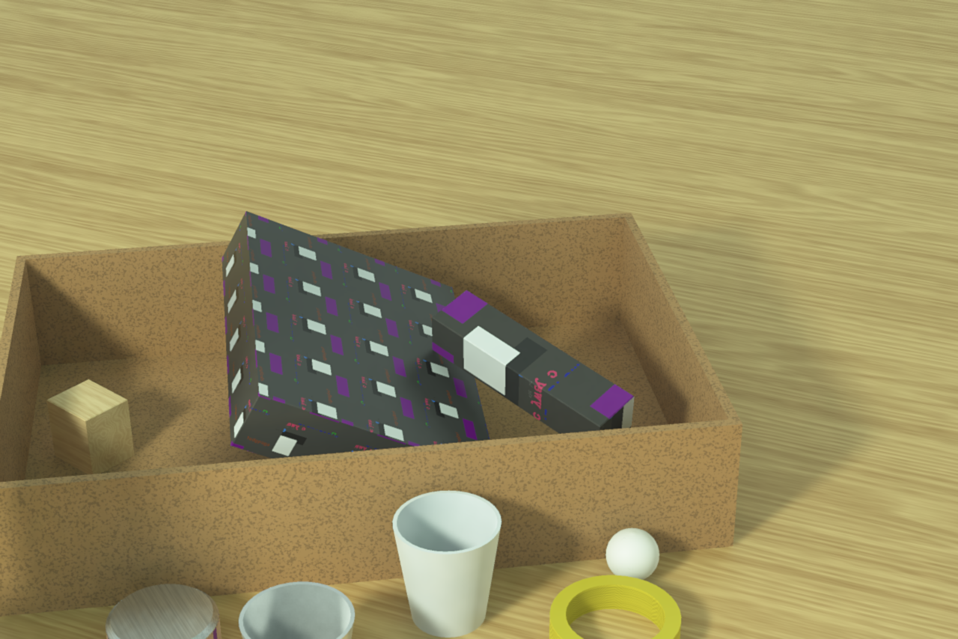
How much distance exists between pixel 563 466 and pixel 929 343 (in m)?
0.535

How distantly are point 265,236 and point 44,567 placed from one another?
1.192ft

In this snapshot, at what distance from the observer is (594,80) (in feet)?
7.821

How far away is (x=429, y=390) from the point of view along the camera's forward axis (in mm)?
1470

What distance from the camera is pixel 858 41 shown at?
8.245 feet

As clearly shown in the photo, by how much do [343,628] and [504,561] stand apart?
0.633 ft

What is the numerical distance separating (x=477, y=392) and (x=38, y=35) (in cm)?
132.8

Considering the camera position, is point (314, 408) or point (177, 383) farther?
point (177, 383)

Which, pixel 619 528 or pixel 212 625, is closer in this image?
pixel 212 625

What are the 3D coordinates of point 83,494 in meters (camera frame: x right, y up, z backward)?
(-0.302, -0.134, -1.325)

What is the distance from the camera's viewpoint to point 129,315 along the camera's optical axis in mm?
1694

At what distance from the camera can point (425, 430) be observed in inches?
55.69

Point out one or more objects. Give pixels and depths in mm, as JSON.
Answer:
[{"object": "box", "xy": [528, 369], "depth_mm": 1458}]

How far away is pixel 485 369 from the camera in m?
1.487

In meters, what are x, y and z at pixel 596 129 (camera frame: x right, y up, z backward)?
(0.152, 0.244, -2.230)

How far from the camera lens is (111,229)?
6.502 ft

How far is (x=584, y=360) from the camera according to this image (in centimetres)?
170.8

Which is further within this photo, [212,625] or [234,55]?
[234,55]
